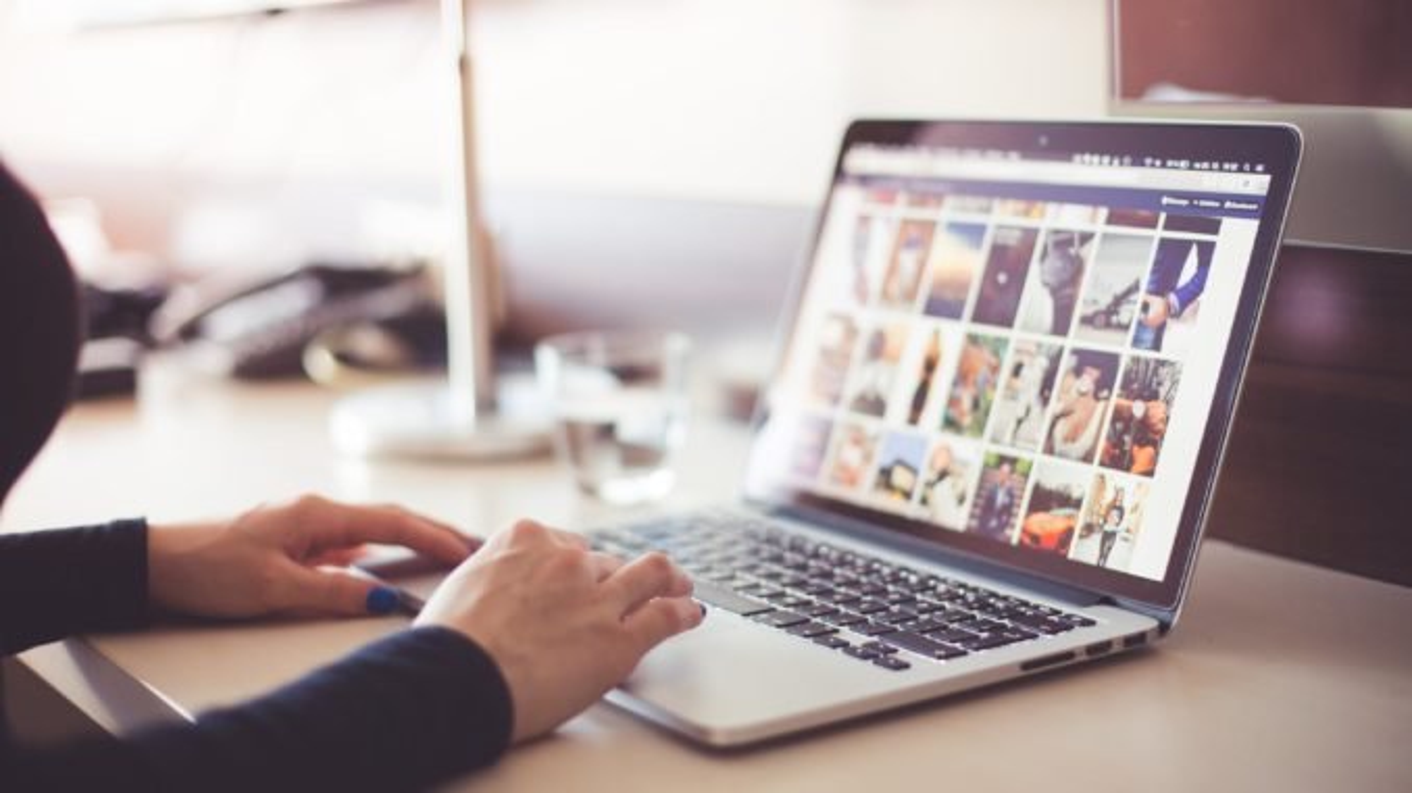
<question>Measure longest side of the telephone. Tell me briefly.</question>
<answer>20.5 cm or so.</answer>
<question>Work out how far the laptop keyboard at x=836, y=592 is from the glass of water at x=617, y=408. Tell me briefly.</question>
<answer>Approximately 30.3 cm.</answer>
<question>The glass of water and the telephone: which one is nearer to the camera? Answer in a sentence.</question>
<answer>The glass of water is closest.</answer>
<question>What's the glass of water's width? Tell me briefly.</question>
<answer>The glass of water: about 7.3 cm.</answer>
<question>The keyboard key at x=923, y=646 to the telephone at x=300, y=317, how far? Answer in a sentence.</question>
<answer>The distance is about 79.9 cm.</answer>
